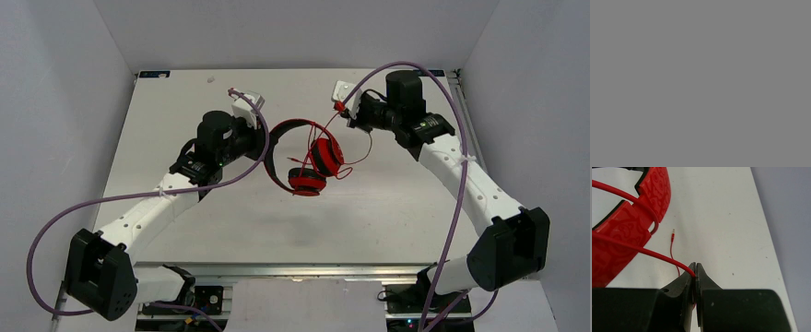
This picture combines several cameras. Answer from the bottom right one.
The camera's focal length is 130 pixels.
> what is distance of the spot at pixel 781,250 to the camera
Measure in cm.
50.3 cm
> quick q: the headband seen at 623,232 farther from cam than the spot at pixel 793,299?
no
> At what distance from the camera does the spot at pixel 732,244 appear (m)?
0.449 m
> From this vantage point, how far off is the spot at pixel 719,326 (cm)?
3.0 cm
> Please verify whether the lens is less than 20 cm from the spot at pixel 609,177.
no
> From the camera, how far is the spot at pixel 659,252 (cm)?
35.5 cm
